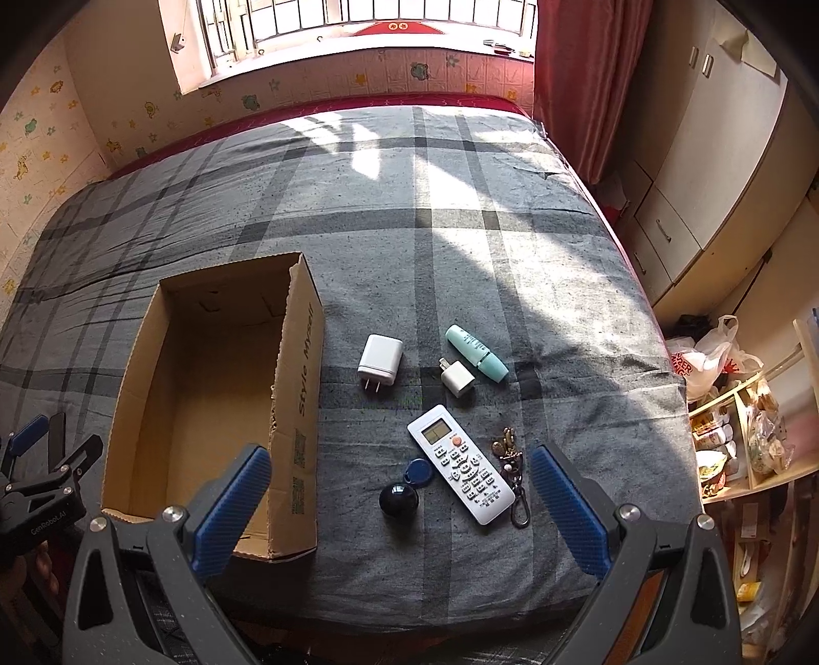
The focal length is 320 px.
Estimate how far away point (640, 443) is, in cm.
29.7
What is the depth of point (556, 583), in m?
0.24
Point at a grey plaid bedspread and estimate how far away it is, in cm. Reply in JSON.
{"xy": [428, 218], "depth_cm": 50.0}
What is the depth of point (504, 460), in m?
0.32
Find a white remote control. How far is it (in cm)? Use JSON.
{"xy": [473, 479], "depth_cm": 29.6}
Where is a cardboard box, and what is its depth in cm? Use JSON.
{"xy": [223, 370], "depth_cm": 37.6}
